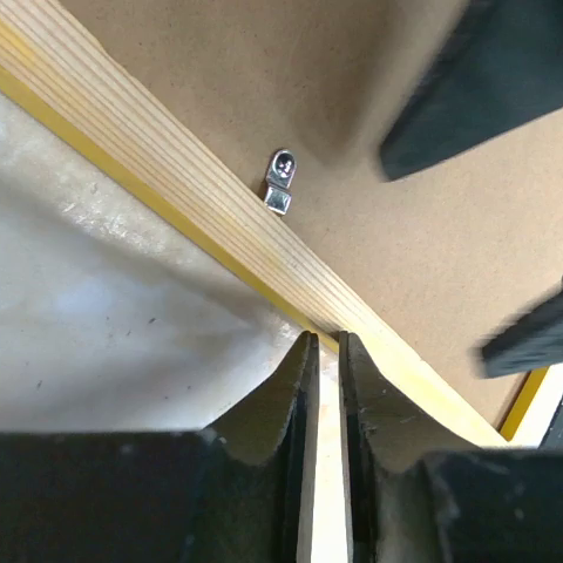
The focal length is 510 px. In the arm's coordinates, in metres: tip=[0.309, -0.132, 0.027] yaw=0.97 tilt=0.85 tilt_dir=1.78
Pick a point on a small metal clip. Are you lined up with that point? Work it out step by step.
Small metal clip: at (280, 170)
Going straight down, the gripper lands at: (328, 347)
Error right in the image ~ -0.008 m
Error up in the image ~ 0.050 m
Image right, in the arm's axes = (cos(yaw), sin(yaw)) = (cos(0.97), sin(0.97)) = (0.565, 0.825)
Image up, in the arm's axes = (-sin(yaw), cos(yaw)) = (-0.825, 0.565)
Move = error right * image right + error up * image up = -0.008 * (0.565, 0.825) + 0.050 * (-0.825, 0.565) = (-0.046, 0.022) m
Target = tip + move = (0.309, -0.132) + (-0.046, 0.022) = (0.263, -0.110) m
Length of the move = sqrt((-0.046)**2 + 0.022**2) = 0.051 m
Lined up (within 0.02 m)? 0.051 >= 0.02, so no
